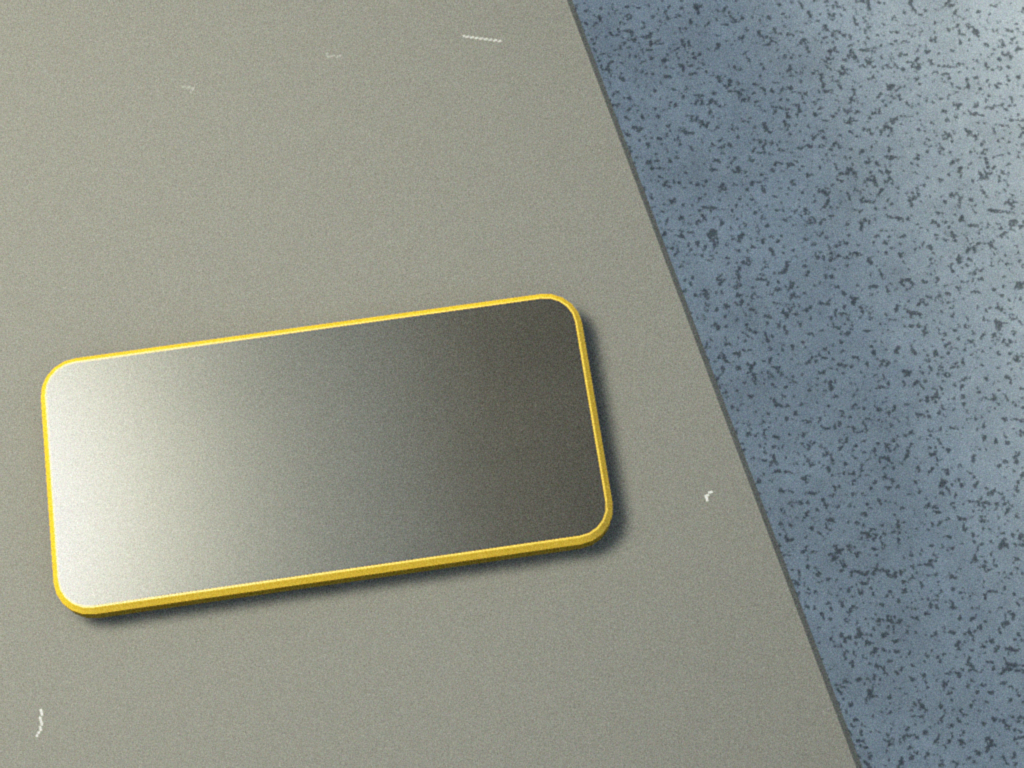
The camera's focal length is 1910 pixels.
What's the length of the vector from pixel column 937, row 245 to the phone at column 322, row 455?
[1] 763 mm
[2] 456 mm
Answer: [1] 763 mm
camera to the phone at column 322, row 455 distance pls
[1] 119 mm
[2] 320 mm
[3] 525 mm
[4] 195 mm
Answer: [3] 525 mm
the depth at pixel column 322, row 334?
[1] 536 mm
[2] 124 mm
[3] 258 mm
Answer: [1] 536 mm
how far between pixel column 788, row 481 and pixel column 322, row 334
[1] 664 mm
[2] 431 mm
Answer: [1] 664 mm
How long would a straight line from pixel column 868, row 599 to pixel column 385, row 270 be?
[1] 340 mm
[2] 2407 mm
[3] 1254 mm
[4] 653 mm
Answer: [4] 653 mm
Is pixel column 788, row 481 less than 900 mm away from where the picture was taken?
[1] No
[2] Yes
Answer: [1] No
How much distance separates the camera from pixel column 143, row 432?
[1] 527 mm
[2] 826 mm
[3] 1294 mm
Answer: [1] 527 mm
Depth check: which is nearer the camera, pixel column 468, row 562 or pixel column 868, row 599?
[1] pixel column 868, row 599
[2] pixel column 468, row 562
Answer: [2] pixel column 468, row 562
